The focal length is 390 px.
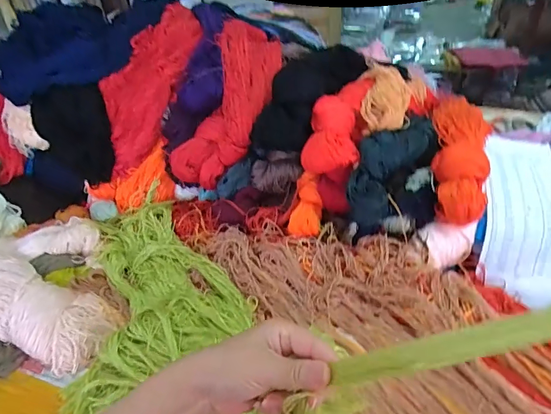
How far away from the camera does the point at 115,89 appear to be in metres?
0.71

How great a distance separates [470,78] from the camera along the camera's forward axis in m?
2.25

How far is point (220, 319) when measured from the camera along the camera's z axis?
542 mm

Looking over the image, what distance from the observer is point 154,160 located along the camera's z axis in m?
0.74

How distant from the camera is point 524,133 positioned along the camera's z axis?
3.533ft

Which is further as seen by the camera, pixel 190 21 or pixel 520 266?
pixel 190 21

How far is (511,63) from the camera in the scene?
214.1 cm

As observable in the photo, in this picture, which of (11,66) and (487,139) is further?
(11,66)

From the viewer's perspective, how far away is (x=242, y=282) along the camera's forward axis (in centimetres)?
58.5

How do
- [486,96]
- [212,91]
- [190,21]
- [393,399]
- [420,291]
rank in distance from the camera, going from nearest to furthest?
[393,399] < [420,291] < [212,91] < [190,21] < [486,96]

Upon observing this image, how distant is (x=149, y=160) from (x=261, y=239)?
28.4 cm

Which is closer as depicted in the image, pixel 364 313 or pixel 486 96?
pixel 364 313

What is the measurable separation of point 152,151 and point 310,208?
1.101 feet

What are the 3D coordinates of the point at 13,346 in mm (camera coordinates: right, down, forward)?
(-382, 204, 575)

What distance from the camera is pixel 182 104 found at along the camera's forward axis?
67.2 cm

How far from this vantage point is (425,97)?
29.11 inches

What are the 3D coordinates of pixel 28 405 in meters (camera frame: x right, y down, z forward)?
(-0.352, 0.283, 0.561)

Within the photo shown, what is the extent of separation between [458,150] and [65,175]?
2.389ft

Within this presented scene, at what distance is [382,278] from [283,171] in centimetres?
21.8

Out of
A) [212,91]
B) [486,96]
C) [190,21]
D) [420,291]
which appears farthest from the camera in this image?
[486,96]

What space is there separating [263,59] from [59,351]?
55.1 centimetres

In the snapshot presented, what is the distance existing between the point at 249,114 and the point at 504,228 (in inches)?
16.71

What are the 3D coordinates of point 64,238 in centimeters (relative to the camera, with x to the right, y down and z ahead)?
(-35.1, 5.2, 65.3)
